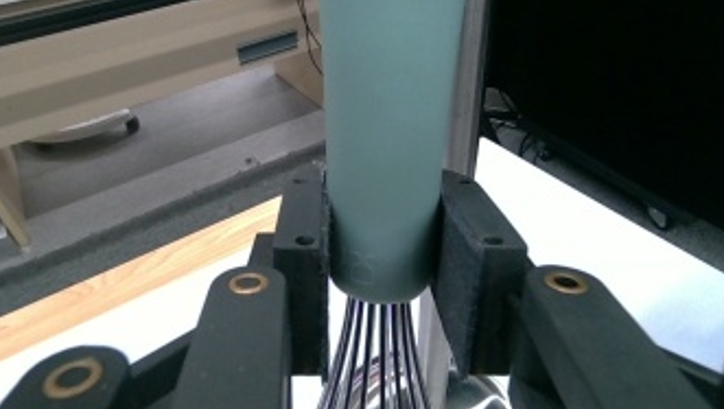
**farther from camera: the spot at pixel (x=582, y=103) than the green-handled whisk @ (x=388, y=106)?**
Yes

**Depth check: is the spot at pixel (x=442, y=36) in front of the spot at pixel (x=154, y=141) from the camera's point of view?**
Yes

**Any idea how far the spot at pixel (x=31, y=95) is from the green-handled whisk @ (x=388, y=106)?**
About 1.47 m

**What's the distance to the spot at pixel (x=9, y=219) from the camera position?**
About 1.34 m

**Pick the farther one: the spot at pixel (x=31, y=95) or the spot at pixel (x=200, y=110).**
The spot at pixel (x=200, y=110)

